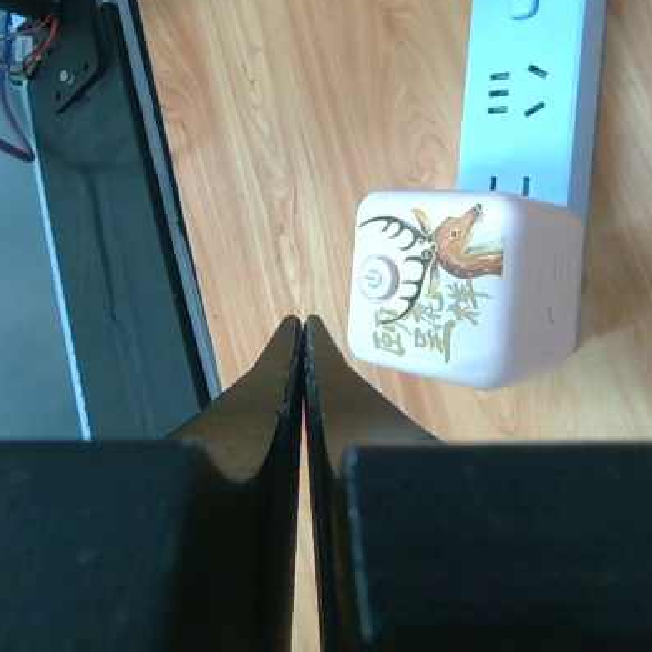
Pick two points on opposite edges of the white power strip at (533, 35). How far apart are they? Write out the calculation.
Physical size ≈ 4.7 cm
Edge pixels: (471, 30), (602, 41)
Size in pixels = √((602 - 471)² + (41 - 30)²) = 131 px
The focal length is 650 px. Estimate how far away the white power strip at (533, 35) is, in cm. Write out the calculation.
Depth = focal length × physical size / size in pixels = 650 × 4.7 / 131 = 23.3 cm
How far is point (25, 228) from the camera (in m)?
0.521
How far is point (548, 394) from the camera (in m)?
0.251
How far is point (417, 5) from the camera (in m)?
0.295
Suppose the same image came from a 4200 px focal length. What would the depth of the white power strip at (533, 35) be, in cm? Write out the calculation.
Depth = focal length × physical size / size in pixels = 4200 × 4.7 / 131 = 150.7 cm
